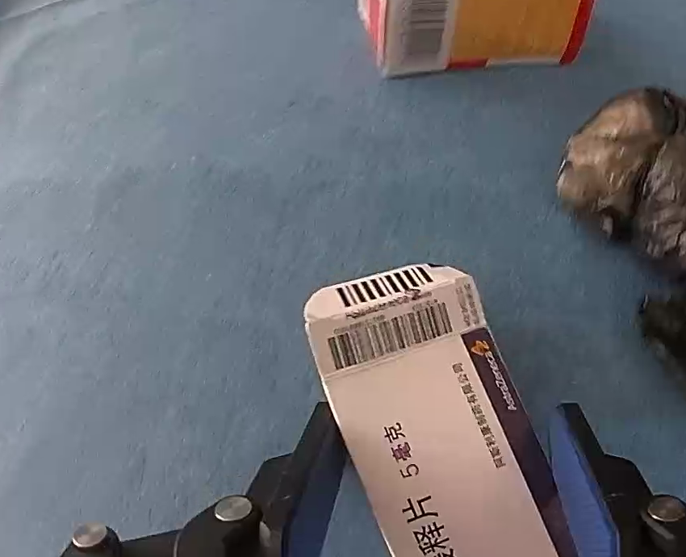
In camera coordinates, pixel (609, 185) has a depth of 0.12 m.
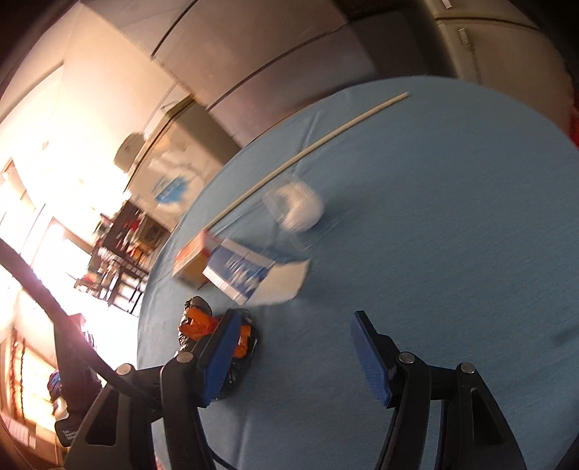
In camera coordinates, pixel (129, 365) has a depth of 0.06 m.
